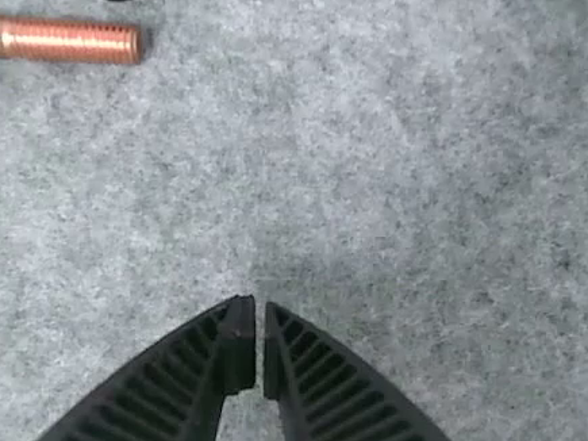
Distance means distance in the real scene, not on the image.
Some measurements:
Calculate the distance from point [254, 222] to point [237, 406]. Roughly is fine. roughly 42 mm
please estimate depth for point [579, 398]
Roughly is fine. roughly 137 mm
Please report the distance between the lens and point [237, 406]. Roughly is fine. roughly 137 mm
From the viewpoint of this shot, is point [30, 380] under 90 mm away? no
